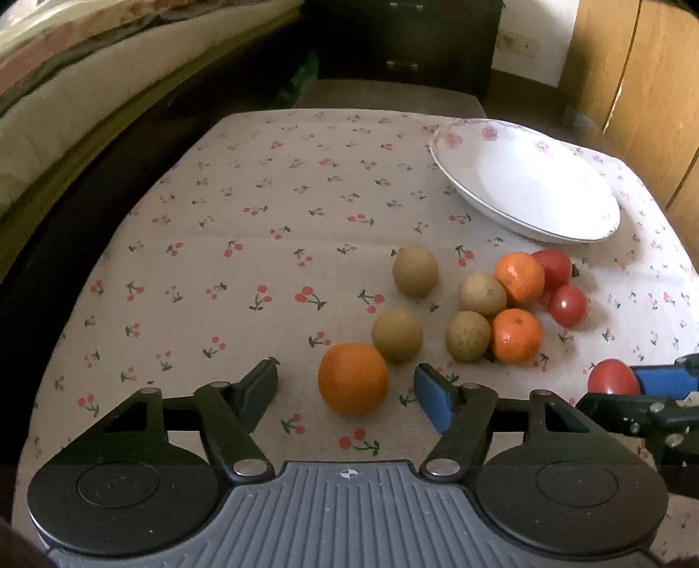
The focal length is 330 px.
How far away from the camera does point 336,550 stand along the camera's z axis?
4.0cm

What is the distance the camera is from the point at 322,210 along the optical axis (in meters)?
0.24

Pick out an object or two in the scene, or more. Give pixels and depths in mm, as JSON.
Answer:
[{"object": "white floral plate", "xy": [454, 140], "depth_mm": 282}, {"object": "cherry-print tablecloth", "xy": [244, 262], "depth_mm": 212}]

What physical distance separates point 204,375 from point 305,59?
36.62 inches

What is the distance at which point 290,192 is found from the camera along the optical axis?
25.9 cm

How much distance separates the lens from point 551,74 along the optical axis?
982 mm

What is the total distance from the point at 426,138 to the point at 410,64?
28.73 inches

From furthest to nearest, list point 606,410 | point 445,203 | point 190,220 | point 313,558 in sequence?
point 445,203
point 190,220
point 606,410
point 313,558

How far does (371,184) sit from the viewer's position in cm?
26.8

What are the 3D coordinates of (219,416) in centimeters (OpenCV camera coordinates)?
(-3.6, 3.4, 8.2)

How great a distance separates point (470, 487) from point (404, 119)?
1.254 ft

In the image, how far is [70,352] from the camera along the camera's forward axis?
162 mm

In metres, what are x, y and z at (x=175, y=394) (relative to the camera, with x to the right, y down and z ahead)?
(-0.096, 0.055, 0.157)

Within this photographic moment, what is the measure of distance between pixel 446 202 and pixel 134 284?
0.25 metres

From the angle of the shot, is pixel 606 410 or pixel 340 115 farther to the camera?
pixel 340 115

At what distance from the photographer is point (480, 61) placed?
29.60 inches

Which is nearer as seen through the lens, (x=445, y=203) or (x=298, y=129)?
(x=445, y=203)

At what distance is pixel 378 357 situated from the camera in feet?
0.49
